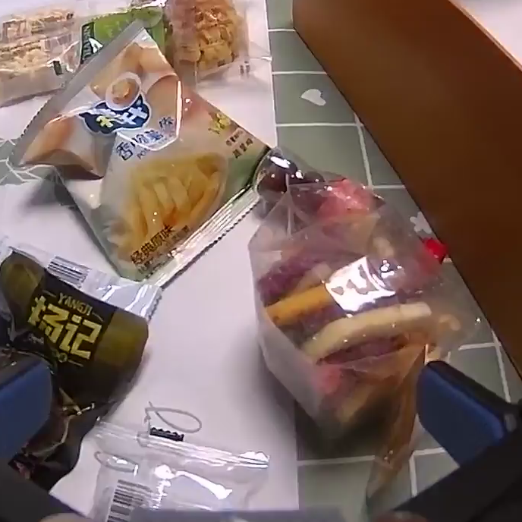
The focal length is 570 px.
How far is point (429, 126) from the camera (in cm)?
25.7
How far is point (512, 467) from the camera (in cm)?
6.7
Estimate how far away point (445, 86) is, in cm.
23.2
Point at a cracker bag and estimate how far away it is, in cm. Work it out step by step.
Pixel: (158, 171)
Edges: (86, 218), (203, 100)
Span in the image = sqrt((203 - 86)^2 + (218 - 100)^2) = 166 px
Physical span ≈ 8.3 cm
Distance = focal length * physical span / span in the image = 570 * 8.3 / 166 = 28.5 cm
